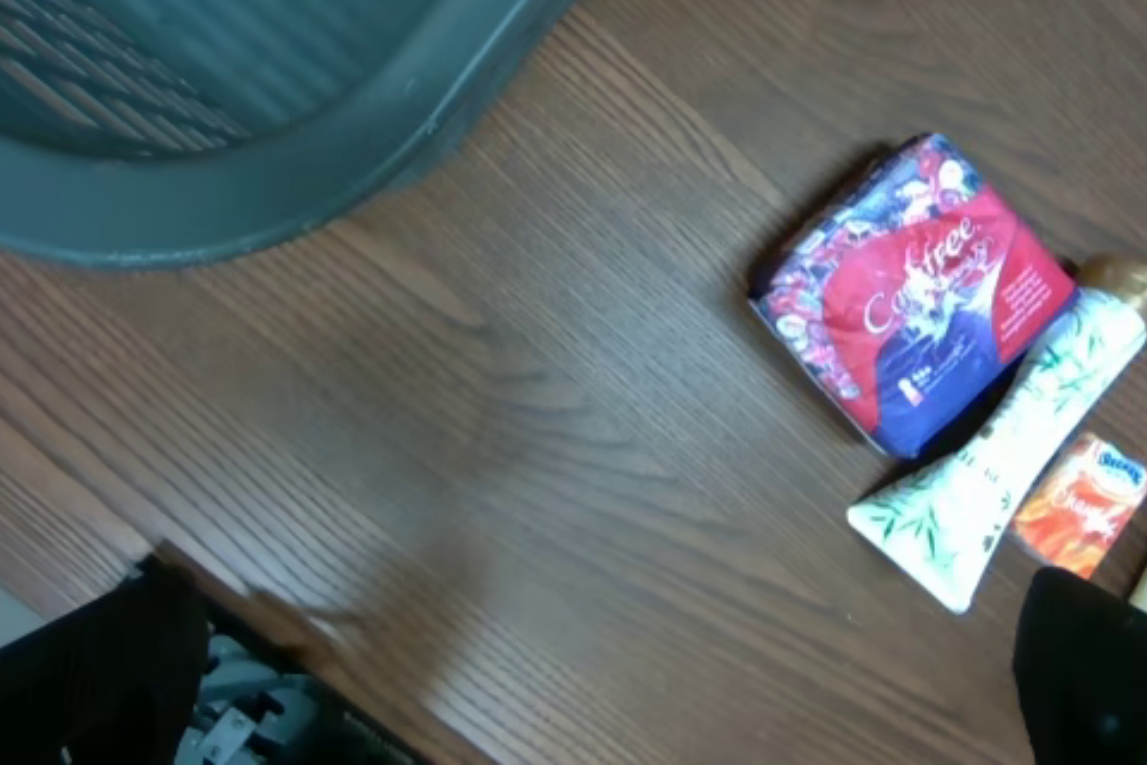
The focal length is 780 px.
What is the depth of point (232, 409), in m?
0.406
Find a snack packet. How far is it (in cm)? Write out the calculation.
Location: (1090, 491)
Endpoints: (1041, 478), (1120, 532)
Apparent span = √((1120 − 1041)² + (532 − 478)²) = 96 px
Real span ≈ 5.5 cm
Depth = focal length × real span ÷ apparent span = 780 × 5.5 ÷ 96 = 44.7 cm
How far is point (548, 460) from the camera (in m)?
0.425
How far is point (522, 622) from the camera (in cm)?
42.7
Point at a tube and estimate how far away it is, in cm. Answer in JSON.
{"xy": [933, 522], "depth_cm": 40.8}
